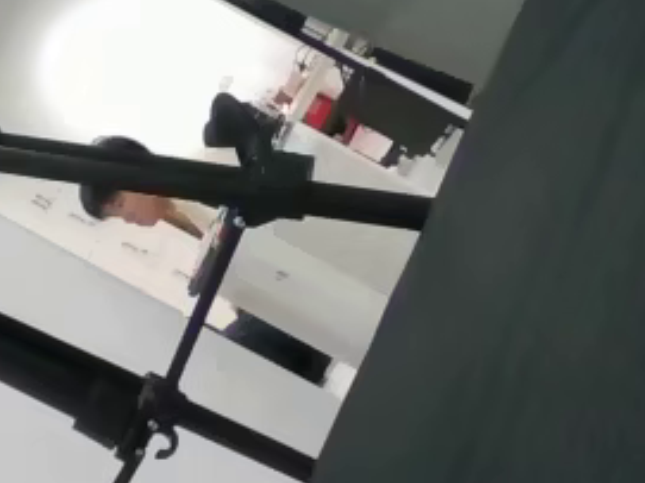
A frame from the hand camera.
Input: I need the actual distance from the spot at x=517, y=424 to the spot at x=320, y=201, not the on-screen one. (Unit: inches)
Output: 15.8
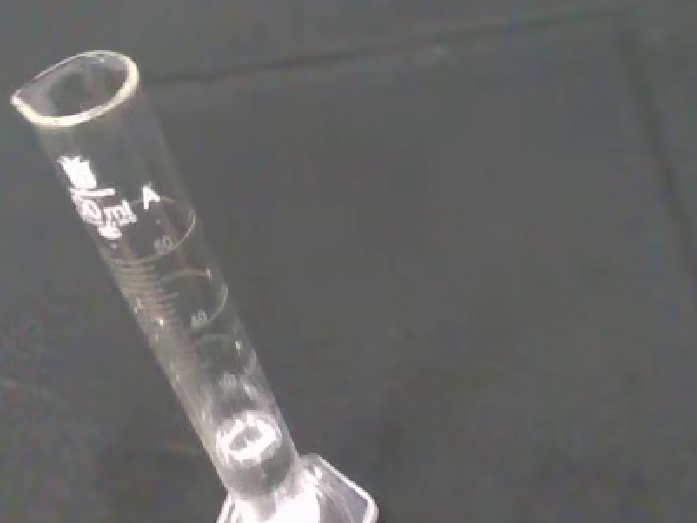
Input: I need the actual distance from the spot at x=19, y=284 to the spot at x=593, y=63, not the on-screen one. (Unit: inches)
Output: 11.9
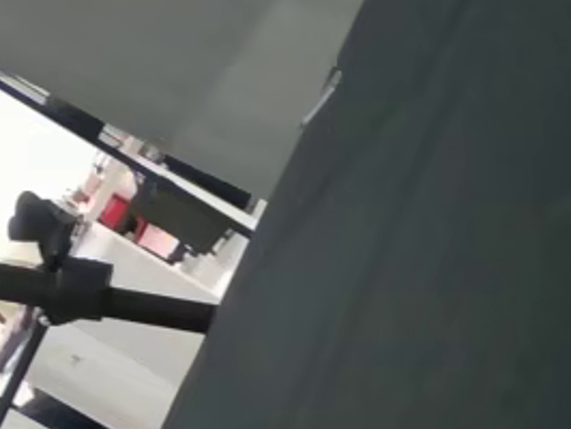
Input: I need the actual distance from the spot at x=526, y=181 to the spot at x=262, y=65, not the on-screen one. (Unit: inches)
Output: 66.6
